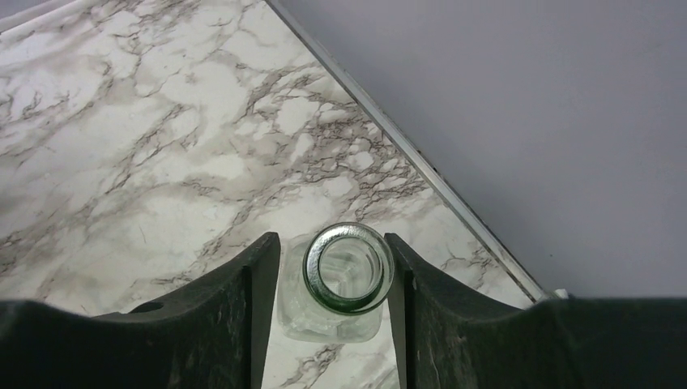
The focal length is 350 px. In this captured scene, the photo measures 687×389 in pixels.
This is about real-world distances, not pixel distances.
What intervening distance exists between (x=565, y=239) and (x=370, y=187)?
20.9 centimetres

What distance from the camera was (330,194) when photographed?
0.391m

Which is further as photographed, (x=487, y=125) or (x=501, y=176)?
(x=501, y=176)

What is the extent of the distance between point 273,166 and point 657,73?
0.330m

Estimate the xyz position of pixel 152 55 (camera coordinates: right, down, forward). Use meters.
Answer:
(-0.233, -0.171, 0.422)

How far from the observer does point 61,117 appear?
1.255 feet

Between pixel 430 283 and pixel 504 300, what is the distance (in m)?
0.334

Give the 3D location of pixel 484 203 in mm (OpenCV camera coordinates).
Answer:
(167, 7, 419)

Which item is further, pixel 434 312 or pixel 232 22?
pixel 232 22

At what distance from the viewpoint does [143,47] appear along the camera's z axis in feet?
1.390

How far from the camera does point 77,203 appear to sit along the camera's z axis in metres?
0.355

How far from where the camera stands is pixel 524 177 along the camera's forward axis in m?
0.354

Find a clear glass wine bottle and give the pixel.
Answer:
(348, 302)

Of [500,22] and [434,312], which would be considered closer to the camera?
[434,312]

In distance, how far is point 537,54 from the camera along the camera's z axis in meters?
0.271

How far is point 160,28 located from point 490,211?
46.5cm

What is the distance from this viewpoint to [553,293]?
1.353 ft

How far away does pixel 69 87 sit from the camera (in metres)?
0.395
